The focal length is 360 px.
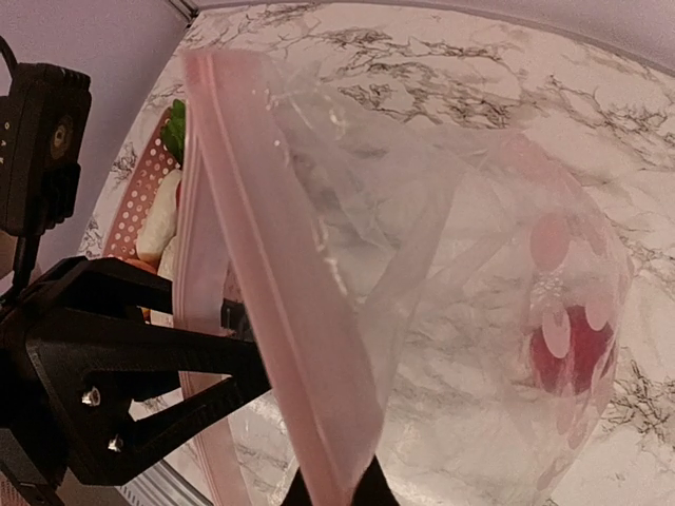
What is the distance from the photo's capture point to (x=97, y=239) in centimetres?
55.5

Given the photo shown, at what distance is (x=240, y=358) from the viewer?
0.365 feet

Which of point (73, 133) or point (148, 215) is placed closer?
point (73, 133)

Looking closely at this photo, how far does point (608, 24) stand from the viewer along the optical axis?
0.932 ft

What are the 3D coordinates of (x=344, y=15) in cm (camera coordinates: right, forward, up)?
(2.2, 44.8, 33.7)

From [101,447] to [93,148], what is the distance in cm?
67.3

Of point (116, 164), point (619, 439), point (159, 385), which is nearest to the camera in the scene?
point (159, 385)

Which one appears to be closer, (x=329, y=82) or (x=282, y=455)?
(x=282, y=455)

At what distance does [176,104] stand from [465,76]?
1.131ft

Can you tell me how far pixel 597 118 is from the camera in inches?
11.64

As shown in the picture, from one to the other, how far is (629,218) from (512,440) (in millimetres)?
239

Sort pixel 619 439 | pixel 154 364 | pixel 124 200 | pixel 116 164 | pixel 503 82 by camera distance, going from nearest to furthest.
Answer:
pixel 154 364 → pixel 619 439 → pixel 503 82 → pixel 124 200 → pixel 116 164

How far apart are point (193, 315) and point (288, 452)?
0.293m

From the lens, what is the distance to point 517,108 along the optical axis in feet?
1.092

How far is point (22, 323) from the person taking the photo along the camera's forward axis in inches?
3.22

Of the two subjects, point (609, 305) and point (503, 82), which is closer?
point (609, 305)

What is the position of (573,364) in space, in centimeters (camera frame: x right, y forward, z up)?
(21.7, 26.2, -10.1)

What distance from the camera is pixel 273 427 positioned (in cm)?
36.2

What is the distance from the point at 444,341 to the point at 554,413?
0.129m

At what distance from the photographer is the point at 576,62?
31.3 cm

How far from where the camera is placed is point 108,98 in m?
0.579

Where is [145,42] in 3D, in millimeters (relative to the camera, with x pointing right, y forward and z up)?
(-377, 598, 426)

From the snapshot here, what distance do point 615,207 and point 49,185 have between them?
0.414 meters
